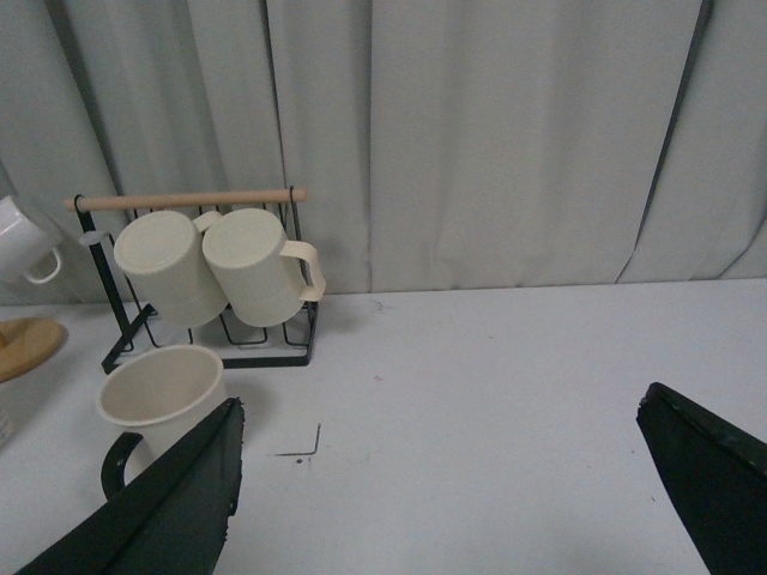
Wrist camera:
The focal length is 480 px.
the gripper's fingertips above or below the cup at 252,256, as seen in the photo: Below.
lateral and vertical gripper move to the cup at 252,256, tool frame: Left by 5.0 inches and down by 4.5 inches.
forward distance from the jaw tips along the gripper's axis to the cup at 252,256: 12.1 inches.
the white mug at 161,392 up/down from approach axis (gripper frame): Down by 8.3 inches.
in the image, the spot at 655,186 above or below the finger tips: Above.
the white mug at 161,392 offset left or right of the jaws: Left by 8.0 inches.
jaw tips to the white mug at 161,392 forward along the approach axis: 9.4 inches.
